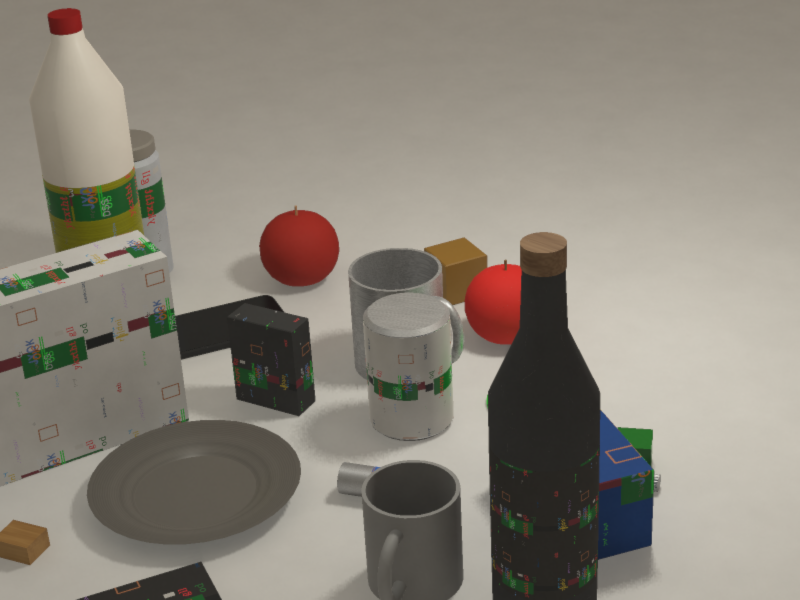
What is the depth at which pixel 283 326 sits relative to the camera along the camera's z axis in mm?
1337

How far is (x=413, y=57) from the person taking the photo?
2.176m

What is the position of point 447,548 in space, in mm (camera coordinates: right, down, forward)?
(35, 181, 1120)

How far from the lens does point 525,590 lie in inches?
42.26

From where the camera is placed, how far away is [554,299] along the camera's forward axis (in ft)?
3.235

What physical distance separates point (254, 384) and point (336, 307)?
19.0 centimetres

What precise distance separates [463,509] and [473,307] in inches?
10.05

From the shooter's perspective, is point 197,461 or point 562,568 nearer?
point 562,568

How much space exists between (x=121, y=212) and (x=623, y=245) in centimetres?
52.9

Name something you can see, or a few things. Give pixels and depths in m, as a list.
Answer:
- box (271, 359): 1.354 m

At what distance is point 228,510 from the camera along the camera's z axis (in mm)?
1245

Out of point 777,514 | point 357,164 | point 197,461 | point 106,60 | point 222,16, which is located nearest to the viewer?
point 777,514

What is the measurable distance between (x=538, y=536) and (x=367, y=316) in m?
0.317

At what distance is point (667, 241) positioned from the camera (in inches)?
64.44

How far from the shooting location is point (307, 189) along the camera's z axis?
5.899ft

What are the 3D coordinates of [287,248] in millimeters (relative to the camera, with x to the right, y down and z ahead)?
(-113, -52, 1540)

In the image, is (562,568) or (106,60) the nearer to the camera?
(562,568)

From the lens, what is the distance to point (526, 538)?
1051 mm
